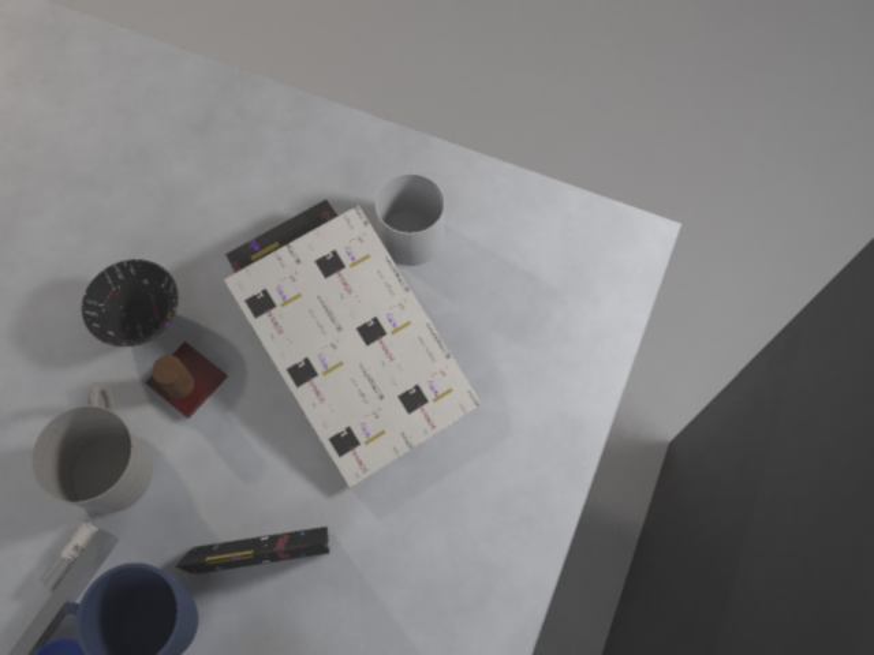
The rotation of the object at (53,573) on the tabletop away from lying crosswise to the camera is 58 deg.
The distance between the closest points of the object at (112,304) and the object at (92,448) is 41 millimetres.
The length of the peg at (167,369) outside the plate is 50 millimetres.
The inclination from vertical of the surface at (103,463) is 90 deg.
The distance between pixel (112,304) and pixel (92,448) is 159 millimetres.
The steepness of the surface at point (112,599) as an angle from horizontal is 84 deg.
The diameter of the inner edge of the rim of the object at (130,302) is 97 millimetres.
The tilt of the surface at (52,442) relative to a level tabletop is 86 deg.
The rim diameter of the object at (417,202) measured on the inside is 74 millimetres.
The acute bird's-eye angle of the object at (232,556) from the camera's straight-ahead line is 80 deg.
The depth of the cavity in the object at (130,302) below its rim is 44 millimetres.
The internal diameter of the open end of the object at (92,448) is 93 millimetres.
